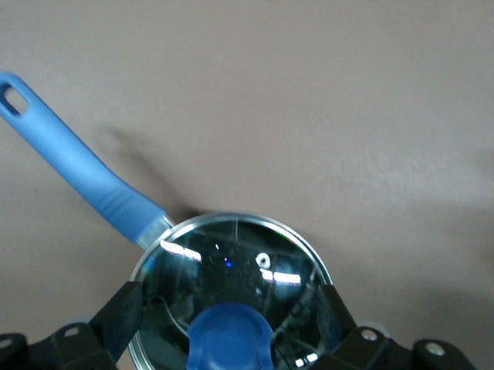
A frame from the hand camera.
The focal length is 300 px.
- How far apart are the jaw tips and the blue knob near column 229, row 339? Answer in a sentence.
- It measures 42 mm.
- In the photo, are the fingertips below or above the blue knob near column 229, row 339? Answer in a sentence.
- The fingertips appear above the blue knob near column 229, row 339 in the photo.
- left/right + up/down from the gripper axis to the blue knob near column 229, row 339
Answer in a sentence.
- It's 2 mm to the left and 36 mm down in the gripper's frame.
